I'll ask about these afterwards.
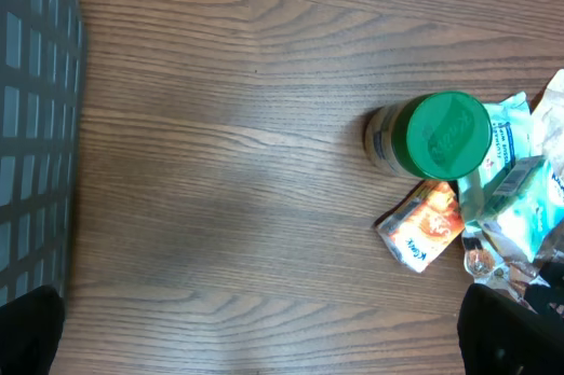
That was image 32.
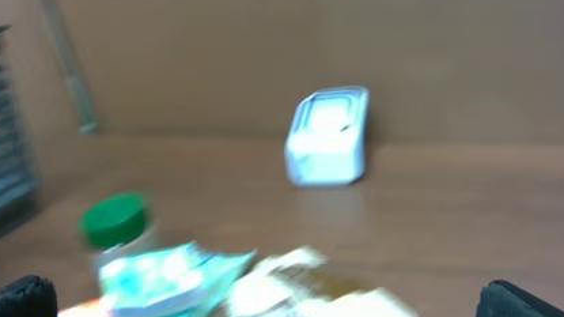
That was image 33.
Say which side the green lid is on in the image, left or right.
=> left
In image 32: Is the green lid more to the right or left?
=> right
